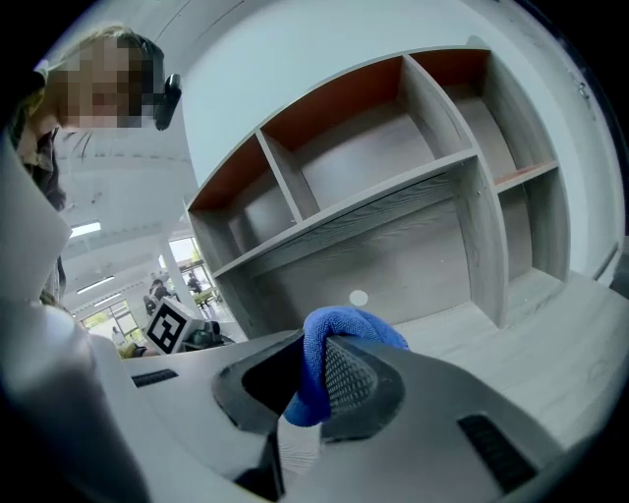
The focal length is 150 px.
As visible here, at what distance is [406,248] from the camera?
1.029 ft

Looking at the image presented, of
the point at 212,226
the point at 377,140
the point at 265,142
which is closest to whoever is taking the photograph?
the point at 265,142

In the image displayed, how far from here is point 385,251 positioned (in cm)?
33.3

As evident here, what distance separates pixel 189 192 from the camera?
6.469 ft

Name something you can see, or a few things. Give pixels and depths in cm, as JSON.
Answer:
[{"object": "cloth", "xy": [312, 369], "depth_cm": 8.8}]

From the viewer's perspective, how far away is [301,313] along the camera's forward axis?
1.524 feet

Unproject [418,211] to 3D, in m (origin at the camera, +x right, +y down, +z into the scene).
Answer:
(0.231, -0.095, 0.283)

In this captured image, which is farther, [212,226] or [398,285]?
[212,226]

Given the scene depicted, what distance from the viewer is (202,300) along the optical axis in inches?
127.37

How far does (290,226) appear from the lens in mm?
397

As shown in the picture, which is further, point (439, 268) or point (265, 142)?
point (439, 268)

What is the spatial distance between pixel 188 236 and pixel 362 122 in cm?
419.7

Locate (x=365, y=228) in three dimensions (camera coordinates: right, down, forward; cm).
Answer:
(11.5, -5.9, 32.2)

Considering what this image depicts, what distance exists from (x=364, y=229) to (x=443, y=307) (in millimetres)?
303

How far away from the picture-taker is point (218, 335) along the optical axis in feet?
0.653

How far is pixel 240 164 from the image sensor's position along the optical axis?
11.79 inches

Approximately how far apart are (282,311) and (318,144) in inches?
20.30

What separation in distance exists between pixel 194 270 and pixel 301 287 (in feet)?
13.171
